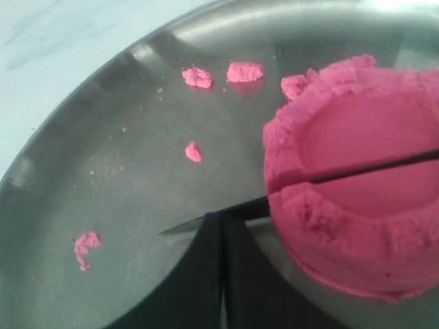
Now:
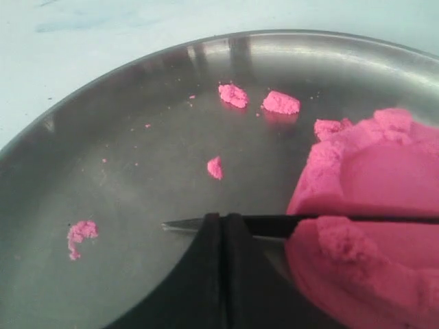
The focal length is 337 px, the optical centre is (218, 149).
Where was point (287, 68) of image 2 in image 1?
[244, 35]
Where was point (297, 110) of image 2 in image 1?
[261, 74]
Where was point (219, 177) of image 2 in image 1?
[198, 160]
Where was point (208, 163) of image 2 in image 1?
[186, 149]
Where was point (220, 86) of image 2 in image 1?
[183, 72]
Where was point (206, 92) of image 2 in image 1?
[172, 81]
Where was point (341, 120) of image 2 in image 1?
[305, 72]
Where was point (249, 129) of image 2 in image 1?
[219, 107]
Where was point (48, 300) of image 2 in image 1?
[71, 310]
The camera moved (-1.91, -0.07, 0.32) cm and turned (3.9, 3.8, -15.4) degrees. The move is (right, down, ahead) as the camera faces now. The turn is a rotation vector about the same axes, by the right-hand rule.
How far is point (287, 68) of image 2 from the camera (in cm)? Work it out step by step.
In image 1: (244, 35)
Lens distortion: small
Corrected for the turn = (244, 35) rotated by (-3.9, -3.8, 15.4) degrees = (247, 68)
Shift in x = 247 - 287 = -40 px
Pixels from centre = 247 - 218 = 29 px
Depth = (focal length × move right - pixels from centre × move ahead) / shift = (337 × (-1.91) - 29 × 0.32) / (-40) = (-643.67 - 9.28) / (-40) = -652.95 / (-40) = 16.3 cm
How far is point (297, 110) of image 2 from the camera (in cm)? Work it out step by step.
In image 1: (261, 74)
Lens distortion: small
Corrected for the turn = (261, 74) rotated by (-3.9, -3.8, 15.4) degrees = (253, 109)
Shift in x = 253 - 297 = -44 px
Pixels from centre = 253 - 218 = 35 px
Depth = (focal length × move right - pixels from centre × move ahead) / shift = (337 × (-1.91) - 35 × 0.32) / (-44) = (-643.67 - 11.2) / (-44) = -654.87 / (-44) = 14.9 cm
